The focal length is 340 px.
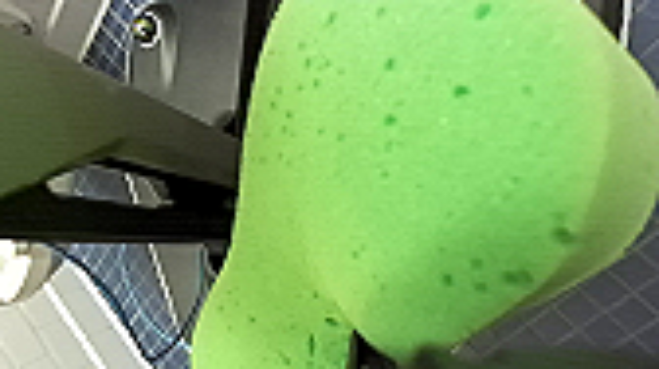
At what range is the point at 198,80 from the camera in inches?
19.64

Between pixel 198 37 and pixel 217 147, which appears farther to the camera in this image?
pixel 198 37

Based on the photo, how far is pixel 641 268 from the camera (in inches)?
14.92

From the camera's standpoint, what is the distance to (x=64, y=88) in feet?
0.441

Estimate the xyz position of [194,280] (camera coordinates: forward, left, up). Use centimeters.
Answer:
(49.8, 18.4, -13.6)

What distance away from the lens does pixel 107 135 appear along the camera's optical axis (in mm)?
152

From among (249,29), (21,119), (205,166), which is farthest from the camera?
(249,29)

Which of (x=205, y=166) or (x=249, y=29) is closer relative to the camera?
(x=205, y=166)

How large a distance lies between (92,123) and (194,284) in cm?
40.1

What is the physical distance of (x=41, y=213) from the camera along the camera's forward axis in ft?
0.467

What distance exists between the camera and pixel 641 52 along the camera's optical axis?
339mm

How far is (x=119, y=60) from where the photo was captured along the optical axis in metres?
0.729

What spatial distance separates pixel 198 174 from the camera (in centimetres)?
21.1

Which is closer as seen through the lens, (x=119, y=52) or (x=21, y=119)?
(x=21, y=119)

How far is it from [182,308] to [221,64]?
0.361m

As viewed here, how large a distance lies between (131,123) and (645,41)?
46.1cm

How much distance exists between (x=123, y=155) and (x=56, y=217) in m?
0.040

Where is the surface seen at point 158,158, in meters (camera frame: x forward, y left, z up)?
(0.184, 0.087, 0.015)

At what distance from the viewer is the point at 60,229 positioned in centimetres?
15.0

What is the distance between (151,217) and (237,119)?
30.0 cm

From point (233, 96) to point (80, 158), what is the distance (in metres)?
0.350

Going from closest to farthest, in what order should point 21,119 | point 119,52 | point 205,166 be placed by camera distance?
point 21,119 < point 205,166 < point 119,52

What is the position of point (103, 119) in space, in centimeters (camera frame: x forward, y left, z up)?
(15.0, 9.5, 3.0)
